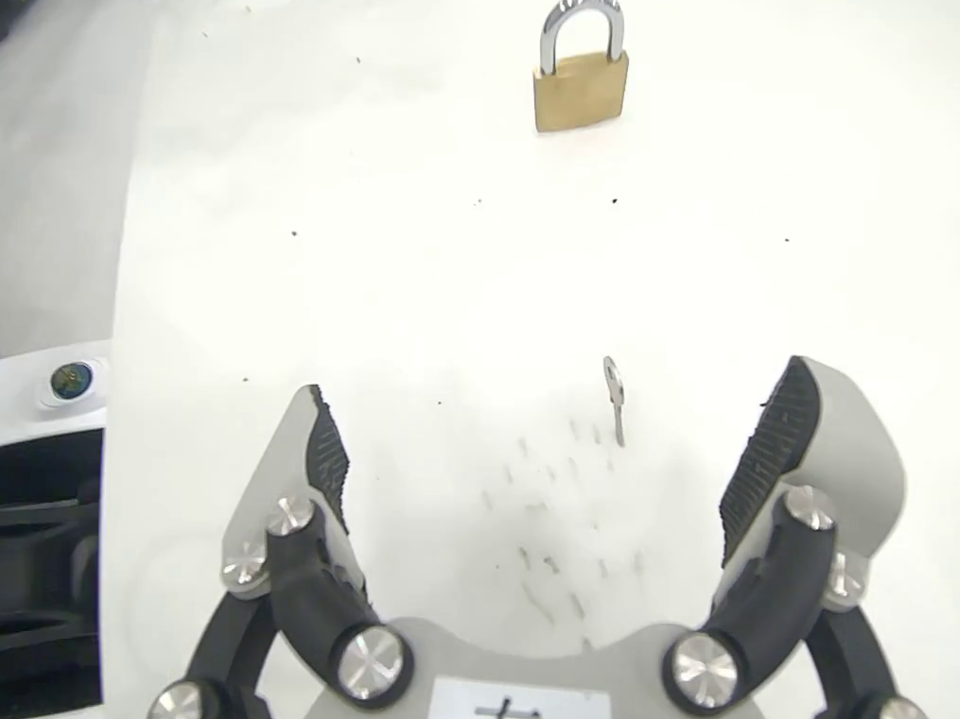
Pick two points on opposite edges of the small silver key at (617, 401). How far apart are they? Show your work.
Actual span ≈ 3.4 cm
Edge pixels: (610, 357), (624, 439)
Span in the image = √((624 − 610)² + (439 − 357)²) = 83 px
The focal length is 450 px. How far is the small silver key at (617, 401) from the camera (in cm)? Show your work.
Depth = focal length × actual span / span in the image = 450 × 3.4 / 83 = 18.4 cm
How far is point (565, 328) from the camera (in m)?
0.195
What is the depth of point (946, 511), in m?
0.164
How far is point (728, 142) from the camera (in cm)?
22.2
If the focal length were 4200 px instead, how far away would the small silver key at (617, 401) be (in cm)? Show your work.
Depth = focal length × actual span / span in the image = 4200 × 3.4 / 83 = 172.0 cm
